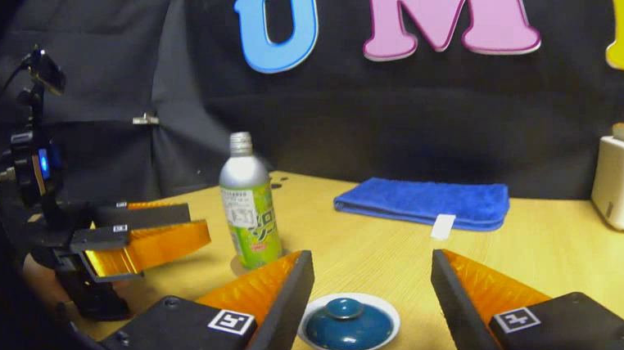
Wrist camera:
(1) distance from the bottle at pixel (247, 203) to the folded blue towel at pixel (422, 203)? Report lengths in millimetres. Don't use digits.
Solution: three hundred eighty millimetres
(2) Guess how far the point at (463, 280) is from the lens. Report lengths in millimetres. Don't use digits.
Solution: one hundred one millimetres
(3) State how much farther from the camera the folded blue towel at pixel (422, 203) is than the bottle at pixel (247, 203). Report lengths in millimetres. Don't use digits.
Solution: two hundred seventeen millimetres
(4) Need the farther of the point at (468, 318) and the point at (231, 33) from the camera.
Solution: the point at (231, 33)
